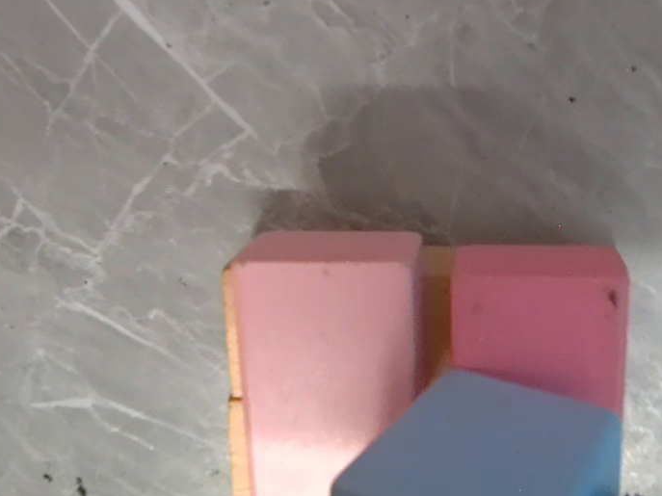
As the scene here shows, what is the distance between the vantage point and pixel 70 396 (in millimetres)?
164

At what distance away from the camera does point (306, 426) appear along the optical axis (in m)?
0.117

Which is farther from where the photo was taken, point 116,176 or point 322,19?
point 116,176

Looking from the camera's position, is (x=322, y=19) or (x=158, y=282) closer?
(x=322, y=19)

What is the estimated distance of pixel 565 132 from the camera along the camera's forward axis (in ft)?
0.390

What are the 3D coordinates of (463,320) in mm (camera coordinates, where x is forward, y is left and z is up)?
(104, -22, -11)

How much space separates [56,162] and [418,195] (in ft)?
0.240

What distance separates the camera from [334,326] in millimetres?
110

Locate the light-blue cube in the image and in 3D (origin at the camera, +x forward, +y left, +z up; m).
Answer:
(478, 486), at (0.081, -0.019, -0.027)

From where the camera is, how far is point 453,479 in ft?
0.273

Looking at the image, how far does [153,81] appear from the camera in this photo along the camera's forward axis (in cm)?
13.7

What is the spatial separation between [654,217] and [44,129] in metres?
0.123

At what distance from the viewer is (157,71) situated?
136 mm

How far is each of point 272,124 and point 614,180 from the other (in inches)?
2.70

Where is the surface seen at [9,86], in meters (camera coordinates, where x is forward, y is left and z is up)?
(0.145, 0.061, 0.031)

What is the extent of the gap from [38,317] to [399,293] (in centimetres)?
8.9

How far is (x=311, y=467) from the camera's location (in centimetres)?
11.9

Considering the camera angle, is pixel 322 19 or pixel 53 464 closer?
pixel 322 19
